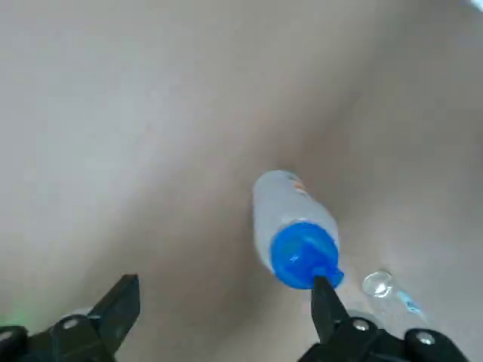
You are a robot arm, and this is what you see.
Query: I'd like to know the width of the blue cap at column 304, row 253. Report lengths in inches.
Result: 2.3in
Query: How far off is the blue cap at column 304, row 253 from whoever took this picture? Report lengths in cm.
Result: 24.7cm
